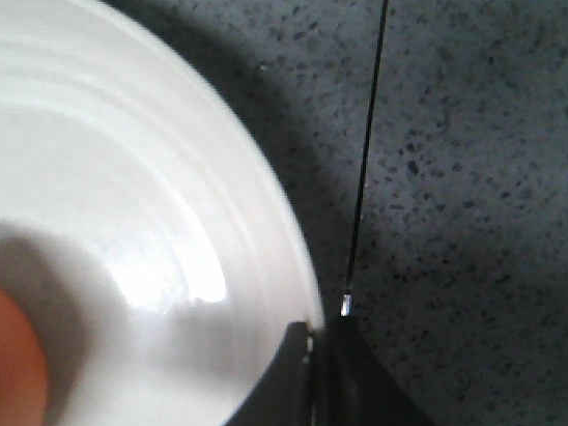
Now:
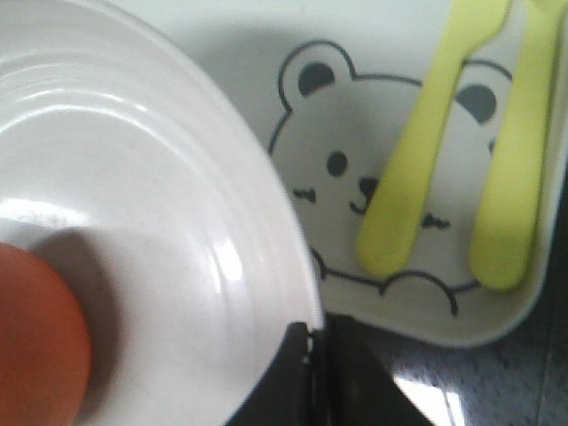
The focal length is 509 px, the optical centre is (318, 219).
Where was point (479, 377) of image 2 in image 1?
out of view
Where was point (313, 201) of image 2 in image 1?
out of view
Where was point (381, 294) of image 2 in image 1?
out of view
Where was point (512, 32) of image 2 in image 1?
out of view
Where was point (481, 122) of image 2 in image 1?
out of view
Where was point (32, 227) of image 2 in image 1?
out of view
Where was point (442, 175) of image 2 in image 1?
out of view
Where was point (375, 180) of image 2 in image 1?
out of view
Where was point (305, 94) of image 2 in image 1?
out of view
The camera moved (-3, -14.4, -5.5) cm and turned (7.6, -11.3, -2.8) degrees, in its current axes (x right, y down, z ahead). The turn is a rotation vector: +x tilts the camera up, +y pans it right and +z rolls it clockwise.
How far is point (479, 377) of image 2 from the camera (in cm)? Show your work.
Match in image 1: out of view, so can't triangulate
Depth ~ 20.4 cm
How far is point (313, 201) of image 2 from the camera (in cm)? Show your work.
Match in image 1: out of view, so can't triangulate
Depth ~ 22.4 cm
